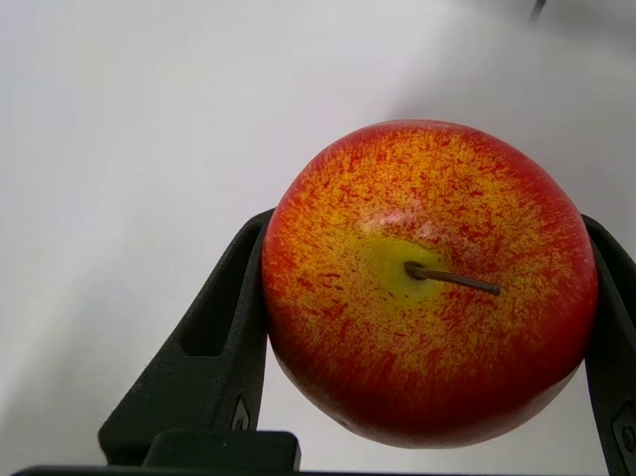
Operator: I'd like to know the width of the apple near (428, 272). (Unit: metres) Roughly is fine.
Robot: I'd estimate 0.07 metres.
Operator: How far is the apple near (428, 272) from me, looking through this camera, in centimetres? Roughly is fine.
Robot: Close to 9 centimetres.
